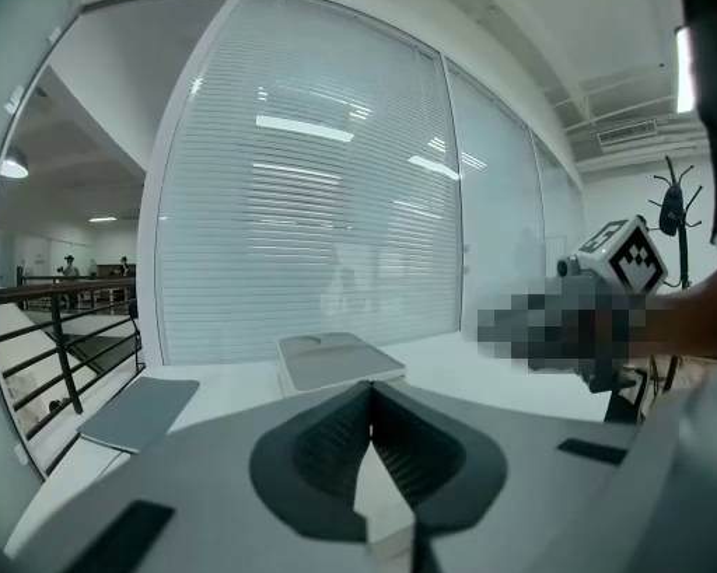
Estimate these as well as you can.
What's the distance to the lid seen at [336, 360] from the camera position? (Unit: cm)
Roughly 39.1 cm.
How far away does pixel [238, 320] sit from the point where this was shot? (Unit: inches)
20.2 in, roughly.
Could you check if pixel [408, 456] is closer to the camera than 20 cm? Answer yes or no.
yes
